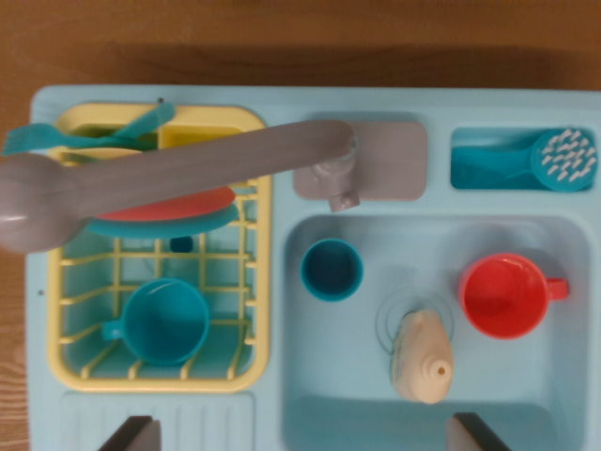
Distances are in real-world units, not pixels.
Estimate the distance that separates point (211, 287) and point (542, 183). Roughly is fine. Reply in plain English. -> The estimated distance from point (542, 183) to point (211, 287) is 241 mm.
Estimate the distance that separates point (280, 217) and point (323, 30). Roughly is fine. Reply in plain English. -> The estimated distance from point (323, 30) to point (280, 217) is 186 mm.
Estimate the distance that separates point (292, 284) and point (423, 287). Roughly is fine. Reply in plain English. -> The estimated distance from point (423, 287) to point (292, 284) is 105 mm.
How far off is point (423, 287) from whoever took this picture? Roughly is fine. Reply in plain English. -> The estimated depth of point (423, 287) from the camera is 437 mm.
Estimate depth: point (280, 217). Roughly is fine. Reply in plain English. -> The camera is separated from point (280, 217) by 371 mm.
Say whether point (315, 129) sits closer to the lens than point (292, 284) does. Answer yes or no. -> Yes.
